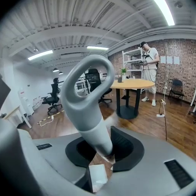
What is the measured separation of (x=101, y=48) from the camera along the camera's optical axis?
10.728 ft

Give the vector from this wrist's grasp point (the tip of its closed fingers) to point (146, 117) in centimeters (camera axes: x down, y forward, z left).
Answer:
(51.0, 112.3, -131.5)

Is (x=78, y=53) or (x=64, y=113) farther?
(x=78, y=53)

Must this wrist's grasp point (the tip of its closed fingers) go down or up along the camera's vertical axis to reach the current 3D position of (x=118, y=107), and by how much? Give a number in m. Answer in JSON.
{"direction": "down", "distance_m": 0.216}

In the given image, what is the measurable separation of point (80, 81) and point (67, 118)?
2.636 meters

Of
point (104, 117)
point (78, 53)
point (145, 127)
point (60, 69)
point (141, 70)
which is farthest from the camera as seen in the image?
point (60, 69)

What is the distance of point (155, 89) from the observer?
148.0 centimetres

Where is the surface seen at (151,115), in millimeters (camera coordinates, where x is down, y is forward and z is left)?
(532, 1223, -1526)

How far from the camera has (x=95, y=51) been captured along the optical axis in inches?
184.24

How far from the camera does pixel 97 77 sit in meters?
2.319

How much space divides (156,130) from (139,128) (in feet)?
1.351

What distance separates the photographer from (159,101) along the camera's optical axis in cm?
163.5

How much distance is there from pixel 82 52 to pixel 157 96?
6665 mm

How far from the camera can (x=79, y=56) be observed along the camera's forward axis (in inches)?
195.01

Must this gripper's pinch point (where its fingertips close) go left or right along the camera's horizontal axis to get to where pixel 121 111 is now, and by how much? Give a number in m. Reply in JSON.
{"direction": "right", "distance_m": 0.746}

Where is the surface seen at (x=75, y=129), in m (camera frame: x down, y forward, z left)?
(0.834, 1.434, 0.629)

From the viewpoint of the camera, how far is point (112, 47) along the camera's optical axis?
3.537 m

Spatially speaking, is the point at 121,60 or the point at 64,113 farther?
the point at 121,60

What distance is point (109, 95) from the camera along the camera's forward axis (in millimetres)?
3106

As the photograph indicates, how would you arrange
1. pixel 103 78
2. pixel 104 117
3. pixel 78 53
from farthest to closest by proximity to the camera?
pixel 78 53
pixel 103 78
pixel 104 117

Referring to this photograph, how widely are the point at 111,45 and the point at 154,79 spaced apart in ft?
15.536

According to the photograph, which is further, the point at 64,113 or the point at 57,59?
the point at 57,59

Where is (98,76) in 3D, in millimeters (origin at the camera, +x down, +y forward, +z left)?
(-919, 2333, -11)

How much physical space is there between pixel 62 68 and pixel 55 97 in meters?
5.512

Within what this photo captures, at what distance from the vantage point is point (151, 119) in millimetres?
1103

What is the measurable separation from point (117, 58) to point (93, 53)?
266.1 centimetres

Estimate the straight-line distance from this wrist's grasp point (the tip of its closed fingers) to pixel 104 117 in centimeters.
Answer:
166.3
